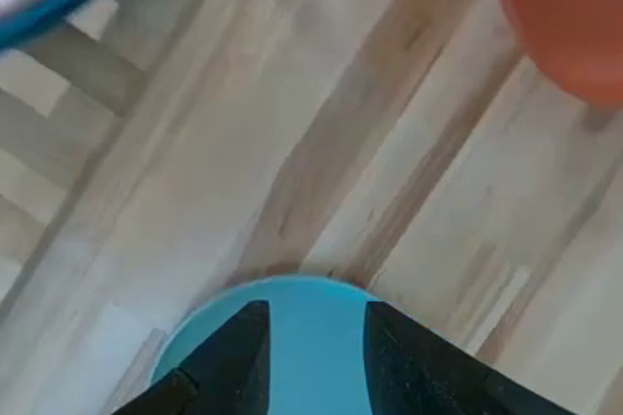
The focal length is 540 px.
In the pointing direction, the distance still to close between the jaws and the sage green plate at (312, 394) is 0.196 meters.
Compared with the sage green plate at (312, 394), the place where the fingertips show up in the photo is higher.
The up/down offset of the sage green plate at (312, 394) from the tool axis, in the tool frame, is 0.162 meters down.
